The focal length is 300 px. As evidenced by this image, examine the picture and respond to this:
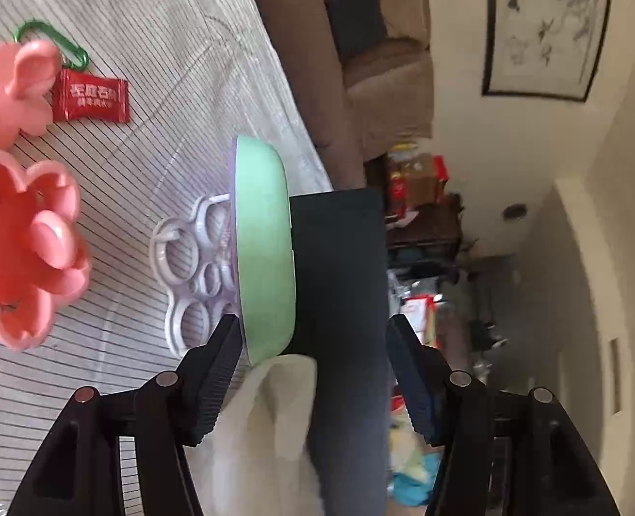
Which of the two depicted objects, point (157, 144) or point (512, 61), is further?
point (512, 61)

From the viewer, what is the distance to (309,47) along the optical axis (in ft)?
2.249

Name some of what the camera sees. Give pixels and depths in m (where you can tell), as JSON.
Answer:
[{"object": "mint-green lid", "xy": [262, 246]}, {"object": "black box", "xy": [345, 317], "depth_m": 0.250}, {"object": "green carabiner", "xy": [54, 36]}, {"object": "red candy wrapper", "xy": [91, 97], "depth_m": 0.088}]

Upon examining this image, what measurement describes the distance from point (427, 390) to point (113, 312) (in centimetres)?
12.6

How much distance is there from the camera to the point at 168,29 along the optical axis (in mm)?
130

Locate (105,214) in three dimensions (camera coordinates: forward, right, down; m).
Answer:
(0.105, -0.091, -0.018)

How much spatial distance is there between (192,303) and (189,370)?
95mm

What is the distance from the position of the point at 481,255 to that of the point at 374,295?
4.082 meters

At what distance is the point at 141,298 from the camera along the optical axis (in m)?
0.128

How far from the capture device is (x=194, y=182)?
0.176 m

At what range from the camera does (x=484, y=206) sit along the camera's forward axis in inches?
107.19

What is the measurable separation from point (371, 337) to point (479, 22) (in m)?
1.896

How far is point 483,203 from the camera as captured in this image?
267.4 cm

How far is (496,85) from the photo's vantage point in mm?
1506

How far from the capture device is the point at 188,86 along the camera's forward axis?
16.2cm

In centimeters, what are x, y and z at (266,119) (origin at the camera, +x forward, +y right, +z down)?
(29.1, -5.4, -14.6)

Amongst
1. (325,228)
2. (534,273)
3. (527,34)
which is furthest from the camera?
(534,273)

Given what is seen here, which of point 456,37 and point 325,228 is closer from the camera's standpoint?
point 325,228
